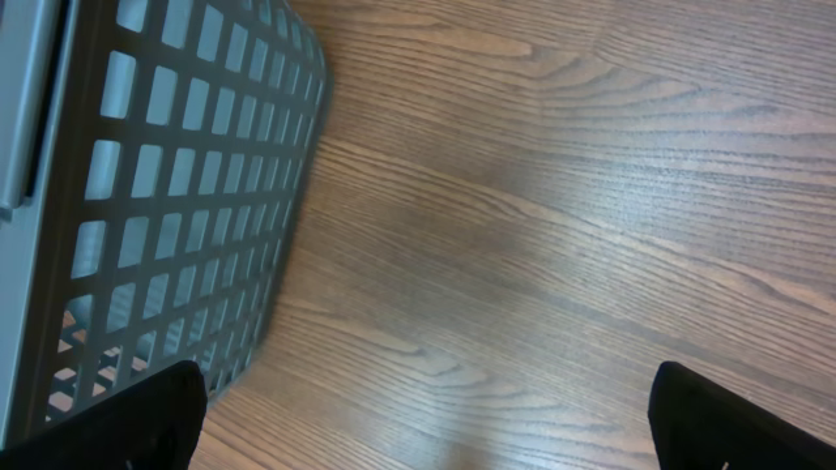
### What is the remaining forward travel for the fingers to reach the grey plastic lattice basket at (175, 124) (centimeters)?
About 13.9 centimeters

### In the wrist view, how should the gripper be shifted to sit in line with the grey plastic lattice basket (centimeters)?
12.0 centimeters left, 3.1 centimeters up

